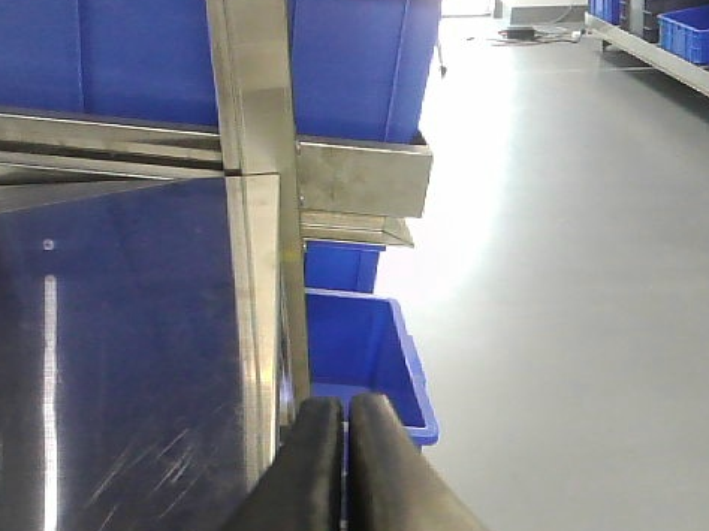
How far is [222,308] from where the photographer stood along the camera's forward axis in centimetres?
44.6

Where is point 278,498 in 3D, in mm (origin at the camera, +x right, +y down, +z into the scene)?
(-9, 27, 85)

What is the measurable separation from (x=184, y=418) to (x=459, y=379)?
1394 mm

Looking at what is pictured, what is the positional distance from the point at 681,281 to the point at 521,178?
82.4 cm

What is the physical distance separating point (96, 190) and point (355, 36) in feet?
0.908

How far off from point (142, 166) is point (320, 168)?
0.540ft

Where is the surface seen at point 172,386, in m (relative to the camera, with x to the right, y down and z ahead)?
(-0.093, 0.062, 0.379)

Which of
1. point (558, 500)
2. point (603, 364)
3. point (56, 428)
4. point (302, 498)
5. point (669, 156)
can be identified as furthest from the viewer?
point (669, 156)

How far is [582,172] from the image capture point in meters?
2.797

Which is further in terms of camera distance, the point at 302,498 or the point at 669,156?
the point at 669,156

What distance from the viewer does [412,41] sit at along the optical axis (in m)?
0.708

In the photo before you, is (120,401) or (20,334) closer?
(120,401)

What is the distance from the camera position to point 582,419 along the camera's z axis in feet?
5.166

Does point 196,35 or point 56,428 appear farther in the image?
point 196,35

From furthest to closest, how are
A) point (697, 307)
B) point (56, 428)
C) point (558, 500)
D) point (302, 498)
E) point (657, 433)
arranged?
point (697, 307) → point (657, 433) → point (558, 500) → point (56, 428) → point (302, 498)

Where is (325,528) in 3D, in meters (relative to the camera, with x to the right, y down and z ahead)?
(-0.003, 0.028, 0.080)

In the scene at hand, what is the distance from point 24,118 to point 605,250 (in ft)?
6.294

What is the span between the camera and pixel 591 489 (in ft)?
4.585

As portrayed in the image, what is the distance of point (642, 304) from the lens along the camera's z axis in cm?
198.1

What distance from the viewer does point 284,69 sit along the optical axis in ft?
1.998

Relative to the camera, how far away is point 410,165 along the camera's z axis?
2.340 ft

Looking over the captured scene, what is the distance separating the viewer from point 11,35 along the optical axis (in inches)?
26.46

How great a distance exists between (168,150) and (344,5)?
8.23 inches
